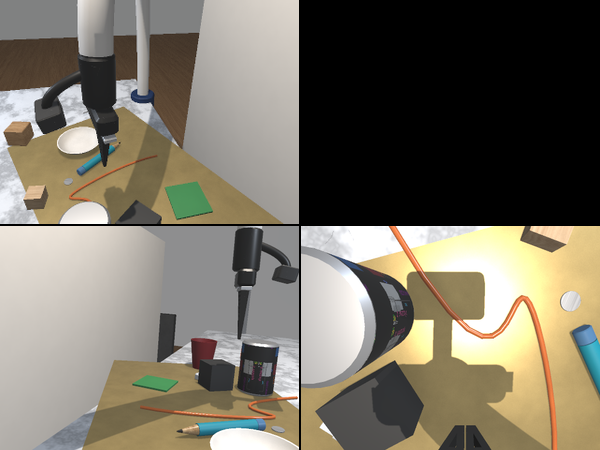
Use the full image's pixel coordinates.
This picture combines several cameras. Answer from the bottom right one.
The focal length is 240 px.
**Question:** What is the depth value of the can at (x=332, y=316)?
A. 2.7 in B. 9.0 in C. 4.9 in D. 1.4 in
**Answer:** C

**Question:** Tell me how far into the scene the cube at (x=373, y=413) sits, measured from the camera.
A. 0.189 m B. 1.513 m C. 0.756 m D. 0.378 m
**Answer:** A

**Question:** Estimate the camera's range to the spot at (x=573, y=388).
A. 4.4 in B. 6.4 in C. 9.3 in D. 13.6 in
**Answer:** C

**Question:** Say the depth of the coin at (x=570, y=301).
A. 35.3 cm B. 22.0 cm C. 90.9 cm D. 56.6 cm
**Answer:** B

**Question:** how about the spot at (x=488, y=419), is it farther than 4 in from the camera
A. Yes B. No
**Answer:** A

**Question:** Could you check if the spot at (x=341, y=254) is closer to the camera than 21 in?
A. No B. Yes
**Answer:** B

